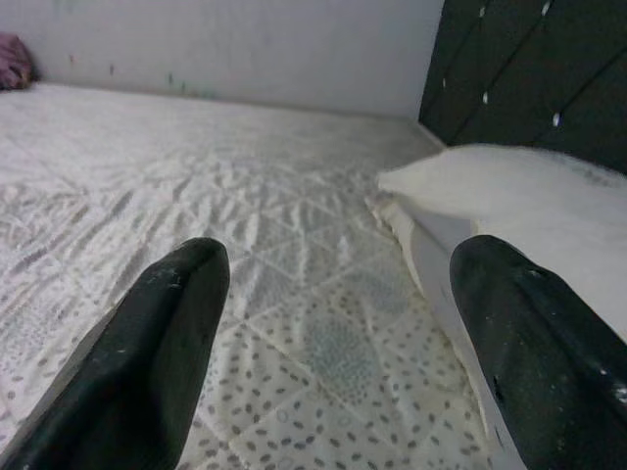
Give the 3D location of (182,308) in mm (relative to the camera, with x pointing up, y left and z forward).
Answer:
(-13, 23, 70)

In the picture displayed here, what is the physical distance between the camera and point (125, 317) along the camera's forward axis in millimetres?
64

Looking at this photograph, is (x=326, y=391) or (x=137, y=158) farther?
(x=137, y=158)

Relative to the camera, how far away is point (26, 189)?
0.626m

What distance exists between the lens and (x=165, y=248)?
524 millimetres

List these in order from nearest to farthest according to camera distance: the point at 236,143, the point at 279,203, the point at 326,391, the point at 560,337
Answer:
the point at 560,337 → the point at 326,391 → the point at 279,203 → the point at 236,143

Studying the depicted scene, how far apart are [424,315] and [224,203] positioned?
0.368 meters

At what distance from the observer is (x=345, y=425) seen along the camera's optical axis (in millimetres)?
327

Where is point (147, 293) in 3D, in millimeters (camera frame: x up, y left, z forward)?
(-10, 29, 69)

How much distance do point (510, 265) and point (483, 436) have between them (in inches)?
12.64

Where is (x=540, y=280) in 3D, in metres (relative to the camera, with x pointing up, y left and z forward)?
(-0.008, -0.042, 0.074)

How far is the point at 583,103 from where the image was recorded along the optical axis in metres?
0.647

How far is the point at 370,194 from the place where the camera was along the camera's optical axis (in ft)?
2.535

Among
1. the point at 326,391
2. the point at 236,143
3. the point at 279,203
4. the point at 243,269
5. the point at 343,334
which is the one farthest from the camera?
the point at 236,143

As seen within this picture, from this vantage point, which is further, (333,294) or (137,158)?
(137,158)

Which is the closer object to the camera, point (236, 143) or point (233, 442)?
point (233, 442)

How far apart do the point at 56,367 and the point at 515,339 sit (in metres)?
0.385

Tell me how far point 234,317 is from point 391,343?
0.167m

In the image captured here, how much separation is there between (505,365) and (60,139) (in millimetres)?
975

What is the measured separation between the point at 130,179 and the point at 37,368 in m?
0.427

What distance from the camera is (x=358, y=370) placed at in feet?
1.249

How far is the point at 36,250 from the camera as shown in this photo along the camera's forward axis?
488 mm

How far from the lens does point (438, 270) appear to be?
0.440 metres
